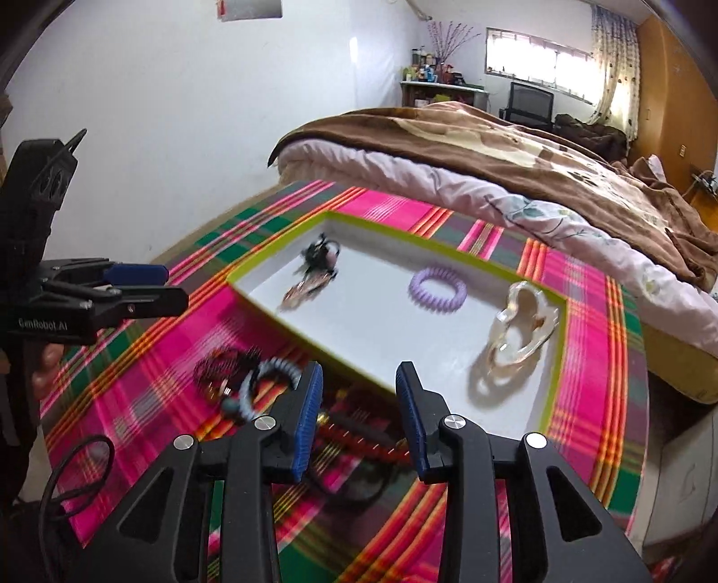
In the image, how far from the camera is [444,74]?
1864 millimetres

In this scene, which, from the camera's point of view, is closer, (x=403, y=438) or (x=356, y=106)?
(x=403, y=438)

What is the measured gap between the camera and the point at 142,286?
0.399 ft

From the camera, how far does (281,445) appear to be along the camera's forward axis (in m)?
0.071

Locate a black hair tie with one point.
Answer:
(320, 256)

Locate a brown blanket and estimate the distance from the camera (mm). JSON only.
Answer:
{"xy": [516, 148], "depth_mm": 812}

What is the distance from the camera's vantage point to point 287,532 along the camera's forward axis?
119 millimetres

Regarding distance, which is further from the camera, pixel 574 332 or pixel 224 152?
pixel 224 152

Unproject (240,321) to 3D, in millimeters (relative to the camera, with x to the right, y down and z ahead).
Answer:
(-108, 19, 241)

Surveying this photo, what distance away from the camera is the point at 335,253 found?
29.5 cm

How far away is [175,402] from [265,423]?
0.550 ft

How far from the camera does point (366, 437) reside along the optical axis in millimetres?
146

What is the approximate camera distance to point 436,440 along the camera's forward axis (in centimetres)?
7.2

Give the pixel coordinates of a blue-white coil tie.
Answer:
(251, 381)

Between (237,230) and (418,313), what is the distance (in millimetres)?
280

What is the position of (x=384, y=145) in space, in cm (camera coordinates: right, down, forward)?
(8.0, -44.8, 70.1)

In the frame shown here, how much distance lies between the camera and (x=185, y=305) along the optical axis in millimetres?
144

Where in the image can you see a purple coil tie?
(438, 289)

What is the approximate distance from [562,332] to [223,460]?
0.233 m

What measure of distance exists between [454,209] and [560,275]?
36.4 centimetres

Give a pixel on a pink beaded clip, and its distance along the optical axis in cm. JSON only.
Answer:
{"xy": [305, 287], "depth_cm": 25.8}

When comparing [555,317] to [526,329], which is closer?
[555,317]
